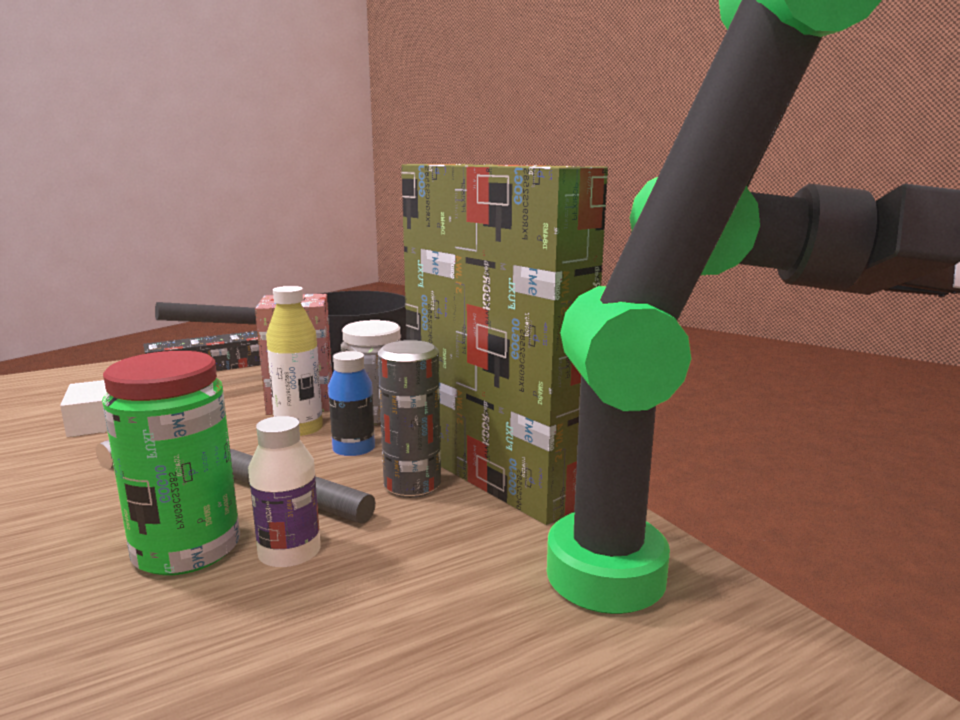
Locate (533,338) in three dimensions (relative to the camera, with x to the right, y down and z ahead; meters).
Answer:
(0.042, -0.017, 0.519)

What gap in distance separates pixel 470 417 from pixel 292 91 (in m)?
4.11

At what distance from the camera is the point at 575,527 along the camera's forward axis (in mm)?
465

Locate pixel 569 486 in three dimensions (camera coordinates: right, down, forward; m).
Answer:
(0.075, 0.107, 0.560)

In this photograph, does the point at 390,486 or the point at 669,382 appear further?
the point at 390,486

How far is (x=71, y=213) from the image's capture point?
3226mm

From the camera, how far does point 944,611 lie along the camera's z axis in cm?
140.6

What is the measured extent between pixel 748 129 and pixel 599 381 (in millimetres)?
165

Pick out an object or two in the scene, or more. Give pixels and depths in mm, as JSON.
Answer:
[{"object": "bottle", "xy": [351, 406], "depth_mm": 662}, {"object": "jar", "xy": [171, 460], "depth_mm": 455}]

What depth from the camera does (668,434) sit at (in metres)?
2.30

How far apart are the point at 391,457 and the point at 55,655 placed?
0.27 m

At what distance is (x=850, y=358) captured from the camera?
10.390 ft

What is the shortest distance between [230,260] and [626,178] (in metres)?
2.38

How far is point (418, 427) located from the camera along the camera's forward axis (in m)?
0.57

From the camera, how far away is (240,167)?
393.4 centimetres

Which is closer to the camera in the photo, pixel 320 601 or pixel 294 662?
pixel 294 662

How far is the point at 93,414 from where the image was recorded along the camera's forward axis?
72.4cm

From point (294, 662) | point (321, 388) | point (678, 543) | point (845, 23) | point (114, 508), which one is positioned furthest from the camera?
point (321, 388)
